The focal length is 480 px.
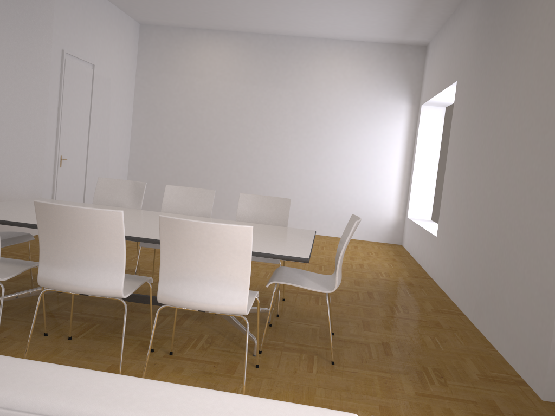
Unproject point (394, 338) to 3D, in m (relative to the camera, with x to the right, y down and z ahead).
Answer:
(0.90, 1.07, 3.68)

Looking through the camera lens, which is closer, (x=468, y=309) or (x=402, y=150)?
(x=468, y=309)

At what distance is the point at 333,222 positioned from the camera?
870cm

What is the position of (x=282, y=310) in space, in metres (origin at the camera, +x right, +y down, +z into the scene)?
(0.04, 0.95, 4.08)

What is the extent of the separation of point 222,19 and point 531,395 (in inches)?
276

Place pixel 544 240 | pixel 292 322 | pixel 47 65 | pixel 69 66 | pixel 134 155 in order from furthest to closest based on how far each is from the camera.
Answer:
pixel 134 155 > pixel 69 66 > pixel 47 65 > pixel 292 322 > pixel 544 240

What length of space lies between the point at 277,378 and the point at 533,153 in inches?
92.3

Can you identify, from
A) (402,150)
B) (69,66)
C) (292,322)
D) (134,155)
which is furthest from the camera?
(134,155)

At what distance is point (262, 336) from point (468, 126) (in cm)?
325

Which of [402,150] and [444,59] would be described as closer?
[444,59]

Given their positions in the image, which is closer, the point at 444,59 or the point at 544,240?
the point at 544,240

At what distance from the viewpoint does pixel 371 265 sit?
641 cm

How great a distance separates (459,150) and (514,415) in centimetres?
333

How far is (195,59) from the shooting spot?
878 centimetres

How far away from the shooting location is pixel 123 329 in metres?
2.54

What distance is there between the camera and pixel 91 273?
249 centimetres

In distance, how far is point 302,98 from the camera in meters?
8.61

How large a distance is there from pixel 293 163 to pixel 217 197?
1552 mm

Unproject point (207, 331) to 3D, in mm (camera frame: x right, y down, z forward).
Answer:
(-499, 949, 3418)

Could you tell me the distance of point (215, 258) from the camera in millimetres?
2386

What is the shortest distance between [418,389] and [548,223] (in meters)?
1.33

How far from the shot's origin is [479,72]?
495 centimetres

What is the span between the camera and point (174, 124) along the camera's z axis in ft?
29.2
